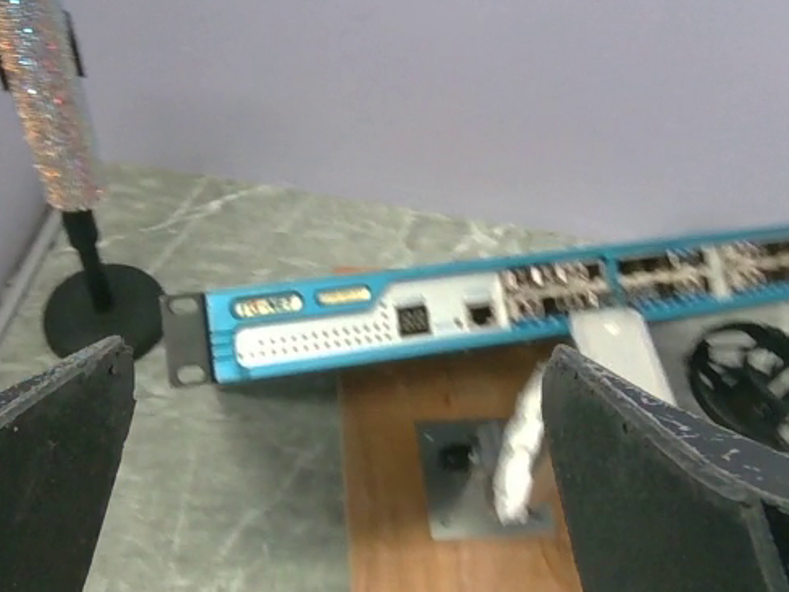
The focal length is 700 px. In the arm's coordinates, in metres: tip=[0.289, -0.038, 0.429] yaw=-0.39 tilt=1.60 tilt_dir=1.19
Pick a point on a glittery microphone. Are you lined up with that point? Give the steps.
Glittery microphone: at (26, 44)
Spot straight below the gripper: below the image
Error right in the image ≈ -0.163 m
Error up in the image ≈ 0.240 m
Image right, in the arm's axes = (cos(yaw), sin(yaw)) = (cos(-0.39), sin(-0.39)) = (0.925, -0.380)
Image up, in the arm's axes = (-sin(yaw), cos(yaw)) = (0.380, 0.925)
Move = error right * image right + error up * image up = -0.163 * (0.925, -0.380) + 0.240 * (0.380, 0.925) = (-0.060, 0.284) m
New position = tip + move = (0.289, -0.038) + (-0.060, 0.284) = (0.229, 0.246) m
Distance to move = sqrt((-0.060)^2 + 0.284^2) = 0.290 m
Lined up (within 0.02 m)? 0.290 >= 0.02, so no
